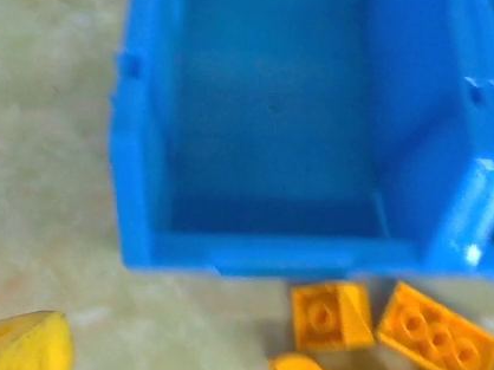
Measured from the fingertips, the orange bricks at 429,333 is 18.4 centimeters away.
